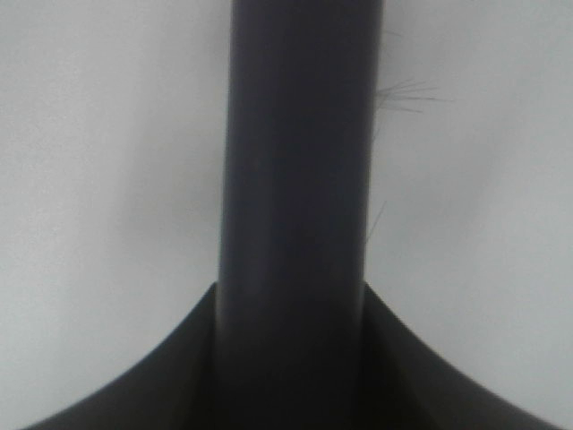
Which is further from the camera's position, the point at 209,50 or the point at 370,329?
the point at 209,50

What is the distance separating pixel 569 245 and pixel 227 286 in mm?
226

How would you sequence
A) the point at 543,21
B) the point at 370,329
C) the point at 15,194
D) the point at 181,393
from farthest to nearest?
the point at 543,21 > the point at 15,194 > the point at 370,329 > the point at 181,393

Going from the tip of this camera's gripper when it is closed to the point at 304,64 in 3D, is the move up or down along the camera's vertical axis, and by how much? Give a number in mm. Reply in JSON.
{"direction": "up", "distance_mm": 59}

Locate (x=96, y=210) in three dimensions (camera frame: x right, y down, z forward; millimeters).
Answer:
(-80, 5, 189)

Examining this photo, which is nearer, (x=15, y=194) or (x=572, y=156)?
(x=15, y=194)

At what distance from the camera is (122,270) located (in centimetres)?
19.7

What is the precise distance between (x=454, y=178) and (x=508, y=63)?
59 mm

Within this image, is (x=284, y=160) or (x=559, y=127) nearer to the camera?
(x=284, y=160)

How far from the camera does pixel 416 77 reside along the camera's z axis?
208 mm

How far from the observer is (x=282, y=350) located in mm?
95

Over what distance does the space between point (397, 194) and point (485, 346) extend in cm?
10.7

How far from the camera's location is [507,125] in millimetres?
222

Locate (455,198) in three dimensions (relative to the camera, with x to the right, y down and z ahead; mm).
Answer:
(85, -1, 226)

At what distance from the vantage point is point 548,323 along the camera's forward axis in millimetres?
259

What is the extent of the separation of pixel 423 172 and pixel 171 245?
12.4cm

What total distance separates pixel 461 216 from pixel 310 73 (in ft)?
0.540

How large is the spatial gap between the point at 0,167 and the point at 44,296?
5.7 cm

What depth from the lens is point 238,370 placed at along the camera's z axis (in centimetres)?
9.5

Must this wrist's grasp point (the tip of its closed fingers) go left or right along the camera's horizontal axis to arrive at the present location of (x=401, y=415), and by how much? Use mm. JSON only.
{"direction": "right", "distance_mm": 17}

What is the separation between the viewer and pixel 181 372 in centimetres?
7.5

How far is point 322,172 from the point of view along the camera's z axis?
9.4cm

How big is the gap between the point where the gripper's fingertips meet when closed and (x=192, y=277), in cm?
9.5

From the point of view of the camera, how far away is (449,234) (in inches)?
9.06

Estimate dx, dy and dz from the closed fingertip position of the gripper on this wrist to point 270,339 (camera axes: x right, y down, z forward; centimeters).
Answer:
(-0.4, -0.2, -2.5)

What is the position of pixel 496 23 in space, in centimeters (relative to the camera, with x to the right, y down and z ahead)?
(9.7, -8.1, 21.0)

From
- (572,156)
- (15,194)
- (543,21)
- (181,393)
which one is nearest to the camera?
(181,393)
